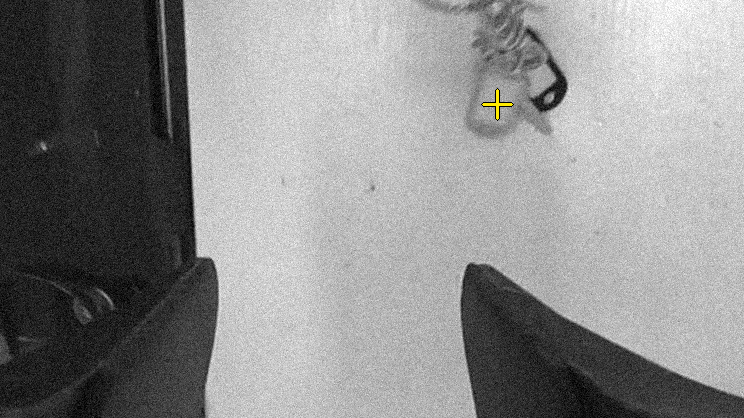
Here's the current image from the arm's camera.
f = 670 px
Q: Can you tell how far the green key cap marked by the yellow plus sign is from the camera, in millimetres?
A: 319mm
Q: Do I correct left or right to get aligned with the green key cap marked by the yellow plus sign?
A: Right
